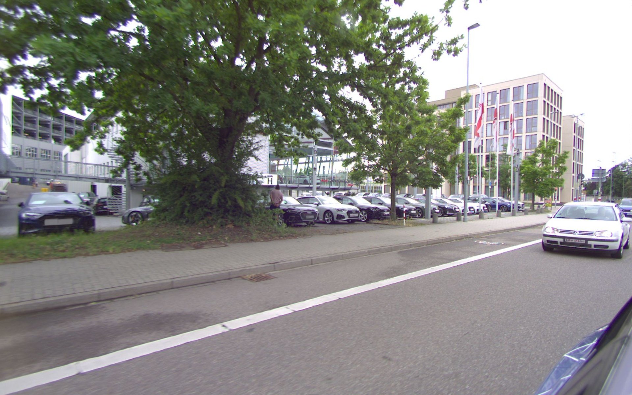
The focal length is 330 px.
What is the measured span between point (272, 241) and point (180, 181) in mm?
3194

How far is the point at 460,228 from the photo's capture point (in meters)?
14.2

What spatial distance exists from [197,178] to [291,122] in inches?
134

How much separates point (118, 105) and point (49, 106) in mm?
1588

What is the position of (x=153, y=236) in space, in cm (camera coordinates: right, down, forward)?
(-404, 105, 837)

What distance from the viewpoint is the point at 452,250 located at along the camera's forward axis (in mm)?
9154

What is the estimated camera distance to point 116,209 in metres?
27.2

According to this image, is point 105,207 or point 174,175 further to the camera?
point 105,207

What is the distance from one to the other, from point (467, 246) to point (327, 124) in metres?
5.86

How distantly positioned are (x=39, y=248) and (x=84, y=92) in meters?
3.72

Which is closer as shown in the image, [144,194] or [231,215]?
[231,215]

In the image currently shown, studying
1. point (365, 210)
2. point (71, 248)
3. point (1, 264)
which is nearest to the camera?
point (1, 264)

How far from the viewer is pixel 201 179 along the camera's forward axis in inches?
378

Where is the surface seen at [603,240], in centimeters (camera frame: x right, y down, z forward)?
(738, 115, 827)

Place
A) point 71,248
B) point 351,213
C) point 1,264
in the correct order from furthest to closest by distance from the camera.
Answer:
point 351,213, point 71,248, point 1,264

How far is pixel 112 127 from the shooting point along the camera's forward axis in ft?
41.6

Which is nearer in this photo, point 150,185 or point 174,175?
point 174,175

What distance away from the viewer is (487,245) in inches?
406

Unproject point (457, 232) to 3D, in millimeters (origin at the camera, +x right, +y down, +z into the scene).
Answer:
(5658, 1446, 12718)

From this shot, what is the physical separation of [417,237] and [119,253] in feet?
28.1

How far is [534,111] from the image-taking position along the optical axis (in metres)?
69.1

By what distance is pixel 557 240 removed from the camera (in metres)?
9.06

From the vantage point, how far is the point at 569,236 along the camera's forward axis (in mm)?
8747
